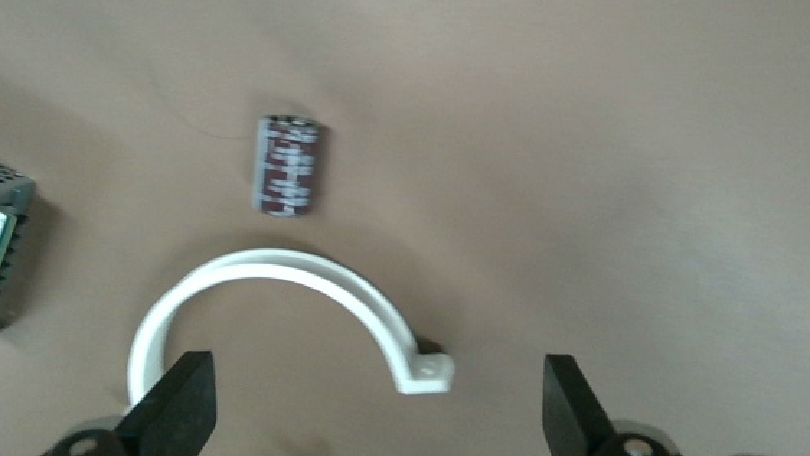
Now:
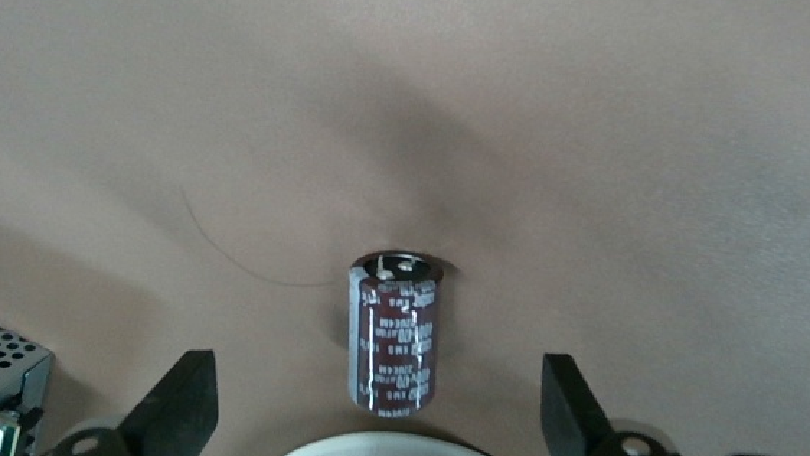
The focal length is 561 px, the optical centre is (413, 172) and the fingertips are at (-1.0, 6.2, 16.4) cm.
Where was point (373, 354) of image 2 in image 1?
[269, 171]
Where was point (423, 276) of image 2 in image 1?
[309, 125]
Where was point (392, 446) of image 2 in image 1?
[280, 254]
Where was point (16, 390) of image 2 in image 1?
[9, 200]
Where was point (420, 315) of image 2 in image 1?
[304, 148]
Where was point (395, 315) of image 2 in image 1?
[287, 145]
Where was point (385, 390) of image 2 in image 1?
[276, 196]
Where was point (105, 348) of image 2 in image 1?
[77, 179]
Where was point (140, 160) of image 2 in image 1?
[118, 38]
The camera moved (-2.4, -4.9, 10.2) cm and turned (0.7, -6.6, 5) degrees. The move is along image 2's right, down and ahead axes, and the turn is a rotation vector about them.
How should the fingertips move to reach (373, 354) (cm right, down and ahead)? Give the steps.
Same point in image 1: (269, 171)
Lens distortion: small
Without the rotation = (269, 171) rotated by (-0.7, 6.6, -5) degrees = (337, 187)
Shift in y = 187 − 354 = -167 px
Pixels from centre = 187 − 172 = 15 px
Depth = (focal length × move down − pixels from centre × move ahead) ÷ shift = (561 × (-4.9) − 15 × 10.2) ÷ (-167) = (-2748.9 − 153) ÷ (-167) = -2901.9 ÷ (-167) = 17.4 cm
Right of the camera = (x − centre x) × depth ÷ focal length = (373 − 413) × 17.4 ÷ 561 = -1.2 cm
Down from the camera = (y − centre y) × depth ÷ focal length = (354 − 172) × 17.4 ÷ 561 = 5.6 cm
Offset = (right, down, depth) − fingertips = (-1.2, 5.6, 17.4) − (-1.0, 6.2, 16.4) = (-0.2, -0.6, 1.0) cm
Between the fingers? maybe
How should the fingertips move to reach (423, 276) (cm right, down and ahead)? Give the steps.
Same point in image 1: (309, 125)
Lens distortion: small
Without the rotation = (309, 125) rotated by (-0.7, 6.6, -5) degrees = (371, 139)
Shift in y = 139 − 276 = -137 px
Pixels from centre = 139 − 172 = -33 px
Depth = (focal length × move down − pixels from centre × move ahead) ÷ shift = (561 × (-4.9) − (-33) × 10.2) ÷ (-137) = (-2748.9 − (-336.6)) ÷ (-137) = -2412.3 ÷ (-137) = 17.6 cm
Right of the camera = (x − centre x) × depth ÷ focal length = (423 − 413) × 17.6 ÷ 561 = 0.3 cm
Down from the camera = (y − centre y) × depth ÷ focal length = (276 − 172) × 17.6 ÷ 561 = 3.3 cm
Offset = (right, down, depth) − fingertips = (0.3, 3.3, 17.6) − (-1.0, 6.2, 16.4) = (1.3, -2.9, 1.2) cm
Between the fingers? no
